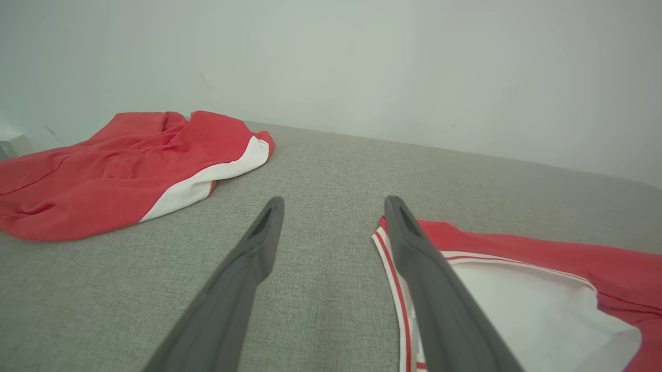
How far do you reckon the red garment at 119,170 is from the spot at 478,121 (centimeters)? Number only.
68.3
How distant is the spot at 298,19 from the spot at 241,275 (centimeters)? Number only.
56.4
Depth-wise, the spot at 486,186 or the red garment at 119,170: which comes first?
red garment at 119,170
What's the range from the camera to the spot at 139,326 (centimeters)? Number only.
16.8
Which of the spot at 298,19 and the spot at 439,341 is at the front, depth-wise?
spot at 439,341
